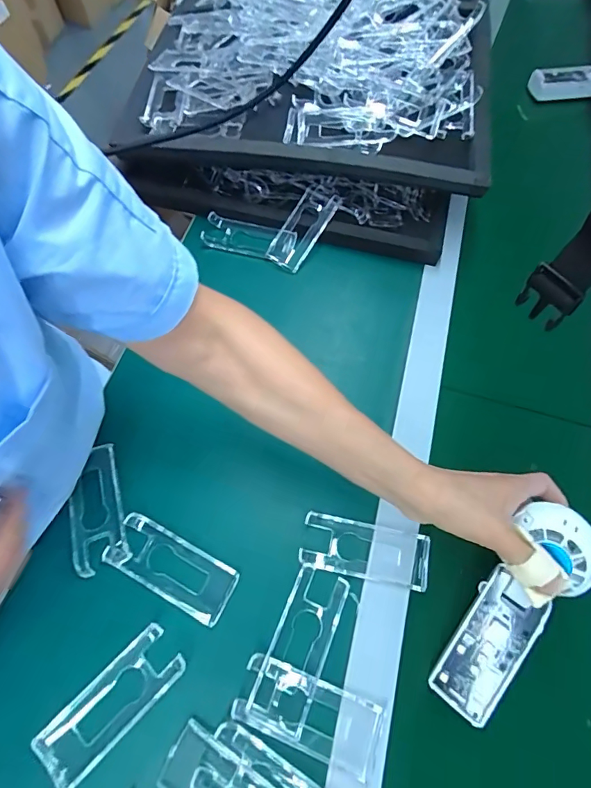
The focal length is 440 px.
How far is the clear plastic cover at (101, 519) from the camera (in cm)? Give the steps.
Opposite edges: (111, 444), (83, 579)
True span ≈ 12.2 cm
Span in pixels = √((111 - 83)² + (579 - 444)²) = 138 px
Depth = focal length × true span / span in pixels = 440 × 12.2 / 138 = 38.9 cm
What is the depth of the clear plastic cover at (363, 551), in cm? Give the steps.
Opposite edges: (302, 538), (428, 565)
True span ≈ 11.2 cm
Span in pixels = √((428 - 302)² + (565 - 538)²) = 129 px
Depth = focal length × true span / span in pixels = 440 × 11.2 / 129 = 38.2 cm
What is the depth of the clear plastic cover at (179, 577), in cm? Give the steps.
Opposite edges: (122, 524), (232, 593)
True span ≈ 11.0 cm
Span in pixels = √((232 - 122)² + (593 - 524)²) = 130 px
Depth = focal length × true span / span in pixels = 440 × 11.0 / 130 = 37.2 cm
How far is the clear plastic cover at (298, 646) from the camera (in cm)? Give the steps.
Opposite edges: (336, 576), (278, 741)
True span ≈ 13.8 cm
Span in pixels = √((336 - 278)² + (741 - 576)²) = 175 px
Depth = focal length × true span / span in pixels = 440 × 13.8 / 175 = 34.7 cm
